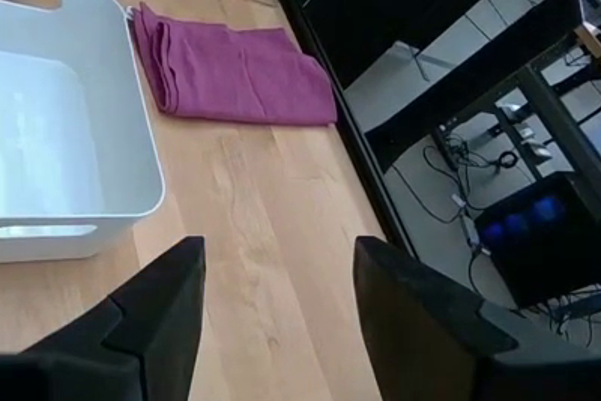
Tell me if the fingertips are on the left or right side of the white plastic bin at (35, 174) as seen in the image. Right.
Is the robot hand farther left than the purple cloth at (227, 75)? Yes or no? No.
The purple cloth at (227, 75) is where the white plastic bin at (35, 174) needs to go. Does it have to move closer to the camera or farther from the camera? Farther.
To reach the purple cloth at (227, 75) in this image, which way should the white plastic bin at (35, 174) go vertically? Up.
